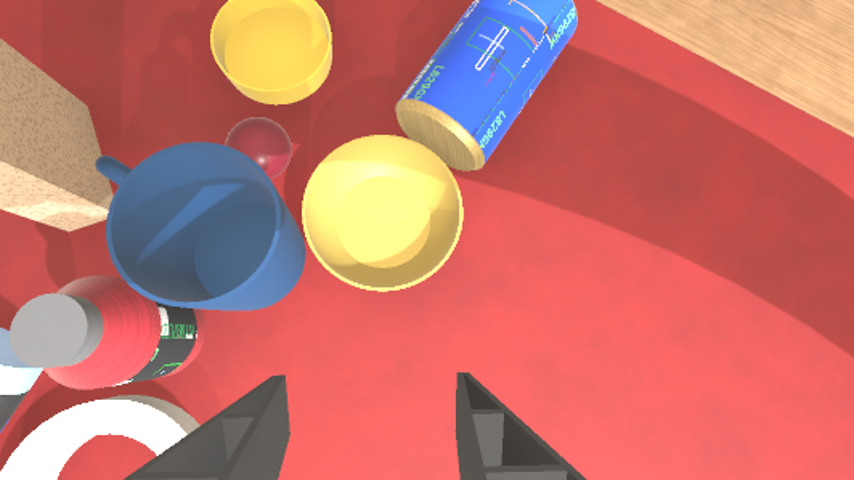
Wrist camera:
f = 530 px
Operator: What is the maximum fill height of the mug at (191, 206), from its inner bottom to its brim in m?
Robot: 0.096
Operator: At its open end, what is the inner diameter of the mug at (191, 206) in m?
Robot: 0.072
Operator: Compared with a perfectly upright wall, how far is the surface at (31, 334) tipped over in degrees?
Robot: 90
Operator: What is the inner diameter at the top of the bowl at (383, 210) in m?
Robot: 0.092
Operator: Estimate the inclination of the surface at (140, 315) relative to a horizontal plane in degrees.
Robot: 59
